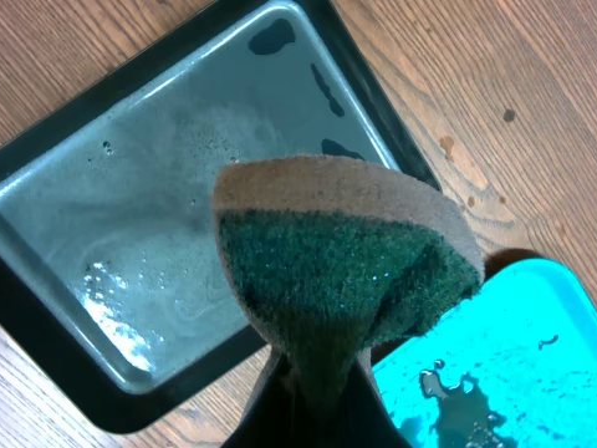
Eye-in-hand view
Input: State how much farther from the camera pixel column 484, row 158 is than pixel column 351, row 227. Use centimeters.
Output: About 22.8 centimetres further away.
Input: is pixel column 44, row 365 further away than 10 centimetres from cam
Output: yep
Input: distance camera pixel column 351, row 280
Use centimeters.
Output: 7.3 centimetres from the camera.
